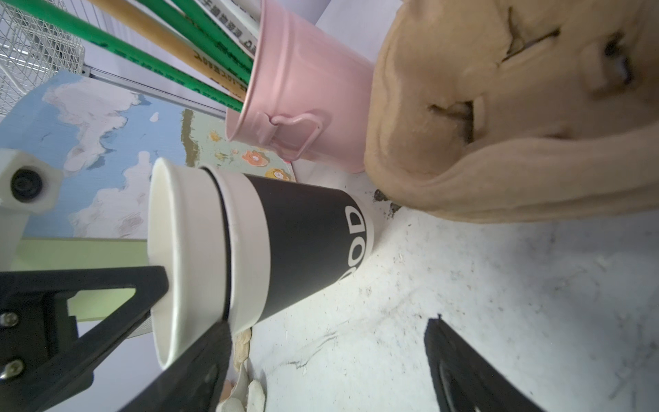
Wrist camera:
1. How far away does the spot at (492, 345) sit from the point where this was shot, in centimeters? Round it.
12 cm.
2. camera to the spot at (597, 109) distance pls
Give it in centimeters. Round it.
8 cm.
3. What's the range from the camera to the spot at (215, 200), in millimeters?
91 mm.
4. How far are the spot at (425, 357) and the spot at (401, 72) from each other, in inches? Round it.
6 in.
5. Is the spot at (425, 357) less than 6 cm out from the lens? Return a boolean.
False
